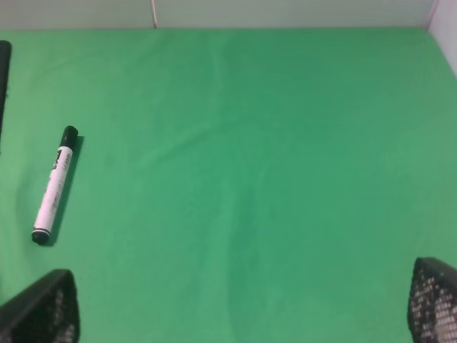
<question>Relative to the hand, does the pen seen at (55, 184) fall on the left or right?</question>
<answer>left</answer>
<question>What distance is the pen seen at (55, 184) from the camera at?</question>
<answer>43.8 centimeters</answer>
